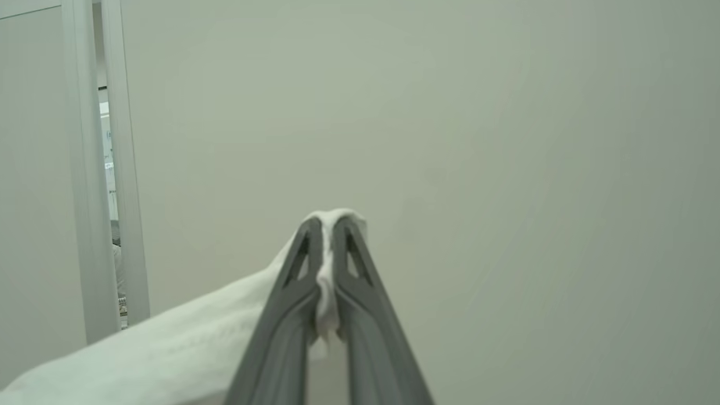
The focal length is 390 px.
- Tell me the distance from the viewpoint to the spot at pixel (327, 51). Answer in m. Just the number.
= 0.521
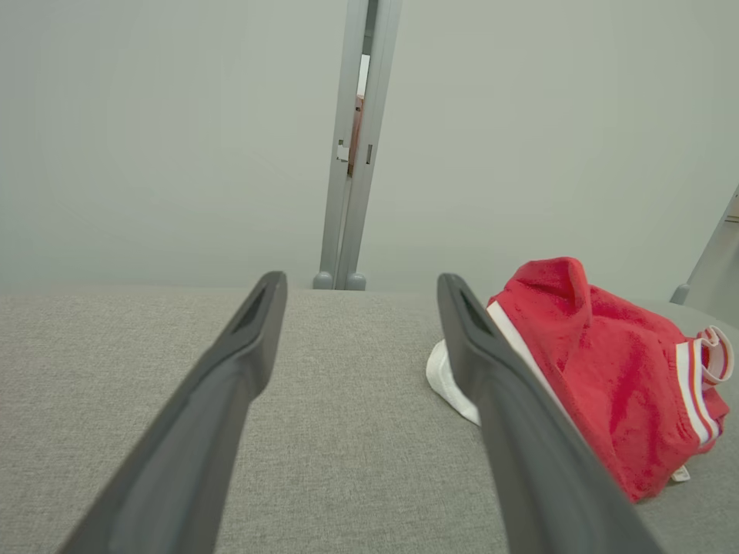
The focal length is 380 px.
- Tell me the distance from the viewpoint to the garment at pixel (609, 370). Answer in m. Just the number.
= 0.272
